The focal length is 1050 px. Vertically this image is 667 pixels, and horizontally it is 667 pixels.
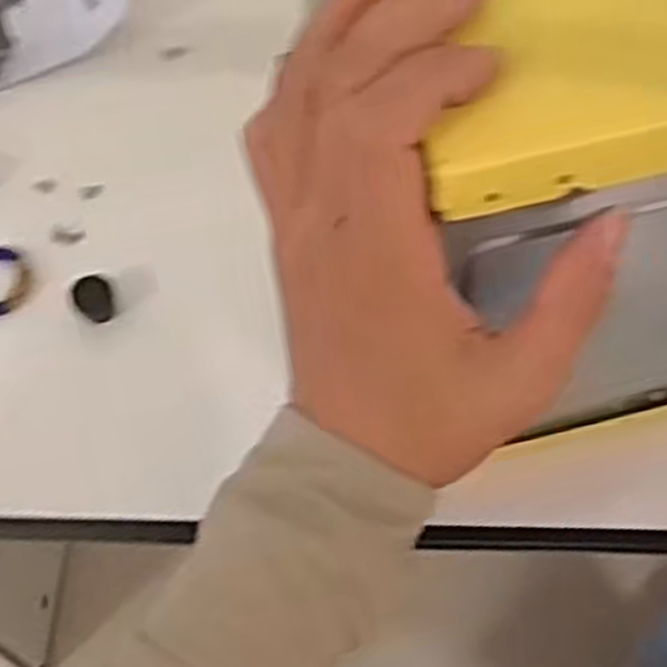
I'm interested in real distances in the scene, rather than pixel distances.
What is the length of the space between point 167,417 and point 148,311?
0.055m

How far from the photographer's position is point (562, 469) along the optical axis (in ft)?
1.452

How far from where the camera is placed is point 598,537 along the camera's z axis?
1.345 feet

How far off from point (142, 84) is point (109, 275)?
0.120 meters

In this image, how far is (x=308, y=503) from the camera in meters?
0.303

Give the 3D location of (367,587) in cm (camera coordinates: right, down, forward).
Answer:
(1.0, 7.5, 30.6)

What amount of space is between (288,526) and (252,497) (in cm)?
1.6

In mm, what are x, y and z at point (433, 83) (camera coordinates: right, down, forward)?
(25, -61, 263)

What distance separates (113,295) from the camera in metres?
0.476

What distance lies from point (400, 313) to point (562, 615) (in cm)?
92.6

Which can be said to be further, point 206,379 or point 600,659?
point 600,659

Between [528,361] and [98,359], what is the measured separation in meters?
0.236

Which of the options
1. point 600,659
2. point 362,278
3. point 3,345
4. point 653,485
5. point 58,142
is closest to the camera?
point 362,278

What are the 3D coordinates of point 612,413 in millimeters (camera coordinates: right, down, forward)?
(116, 33, 426)

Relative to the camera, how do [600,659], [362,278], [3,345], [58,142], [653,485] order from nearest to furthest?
[362,278], [653,485], [3,345], [58,142], [600,659]

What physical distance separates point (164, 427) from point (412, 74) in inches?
8.95

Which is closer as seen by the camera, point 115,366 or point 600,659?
point 115,366

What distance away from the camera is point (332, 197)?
0.277 metres

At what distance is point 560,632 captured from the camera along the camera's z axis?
111.7 cm

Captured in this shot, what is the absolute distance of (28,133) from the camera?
1.755ft

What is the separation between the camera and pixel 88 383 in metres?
0.462

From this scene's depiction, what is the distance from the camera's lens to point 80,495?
0.433 metres

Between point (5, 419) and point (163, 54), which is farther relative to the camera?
point (163, 54)
